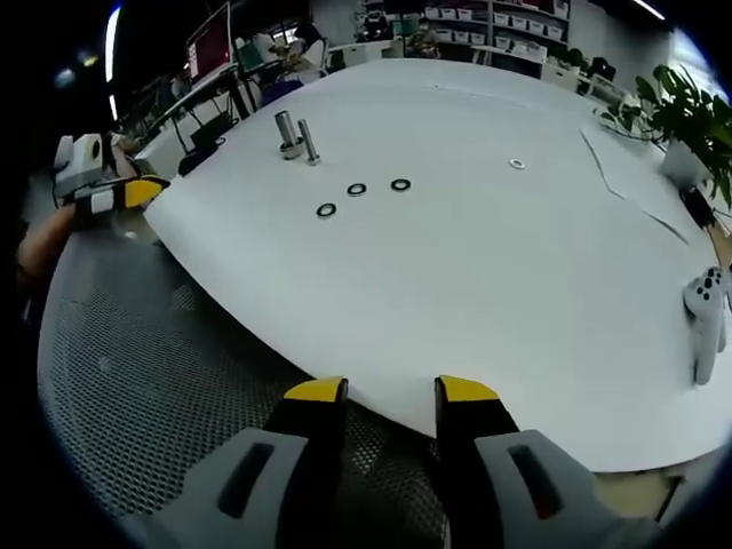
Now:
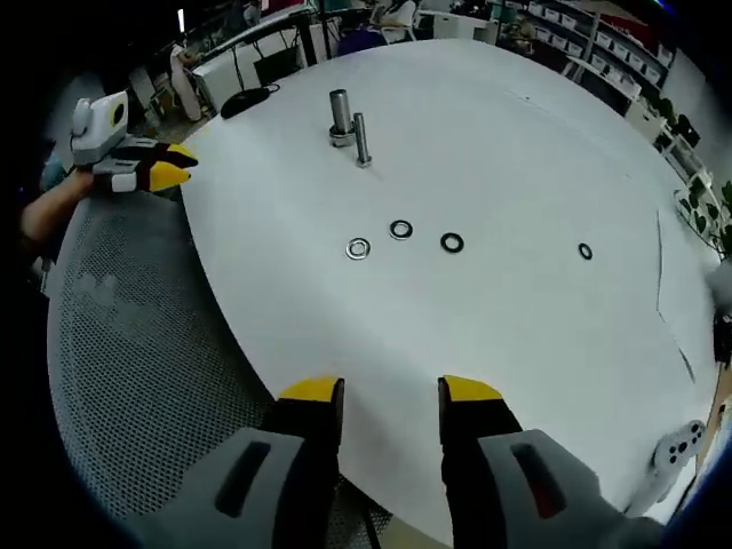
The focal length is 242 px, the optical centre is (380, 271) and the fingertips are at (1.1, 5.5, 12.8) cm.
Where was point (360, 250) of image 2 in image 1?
[327, 211]
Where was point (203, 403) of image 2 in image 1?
[201, 395]
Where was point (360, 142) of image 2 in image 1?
[308, 143]
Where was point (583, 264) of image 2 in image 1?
[520, 174]
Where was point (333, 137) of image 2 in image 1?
[284, 152]
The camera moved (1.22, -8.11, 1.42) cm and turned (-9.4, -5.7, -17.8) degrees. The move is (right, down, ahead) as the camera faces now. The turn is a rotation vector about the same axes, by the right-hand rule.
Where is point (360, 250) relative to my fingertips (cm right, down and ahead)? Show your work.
In image 1: (327, 211)
Lens distortion: small
With the camera's turn undone = (327, 211) rotated by (9.4, 5.7, 17.8) degrees = (377, 158)
Shift in y = 158 - 250 = -92 px
Pixels from centre = 158 - 271 = -113 px
Depth = (focal length * move down - pixels from centre * move ahead) / shift = (242 * (-8.11) - (-113) * 1.42) / (-92) = (-1962.62 - (-160.46)) / (-92) = -1802.16 / (-92) = 19.6 cm
Right of the camera = (x - centre x) * depth / focal length = (360 - 380) * 19.6 / 242 = -1.6 cm
Down from the camera = (y - centre y) * depth / focal length = (250 - 271) * 19.6 / 242 = -1.7 cm
Offset = (right, down, depth) - fingertips = (-1.6, -1.7, 19.6) - (1.1, 5.5, 12.8) = (-2.7, -7.2, 6.8) cm
Between the fingers? no
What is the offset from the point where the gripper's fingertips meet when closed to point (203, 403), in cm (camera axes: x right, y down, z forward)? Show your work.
In image 1: (201, 395)
Lens distortion: too large to triangulate
Estimated depth: about 13.8 cm
Right of the camera: about -14.9 cm
Down from the camera: about 11.0 cm
Offset = (right, down, depth) - fingertips = (-14.9, 11.0, 13.8) - (1.1, 5.5, 12.8) = (-16.0, 5.5, 1.0) cm
Between the fingers? no
